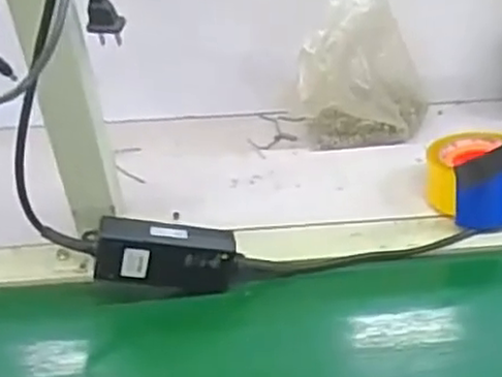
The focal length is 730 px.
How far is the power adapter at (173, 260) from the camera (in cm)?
62.8
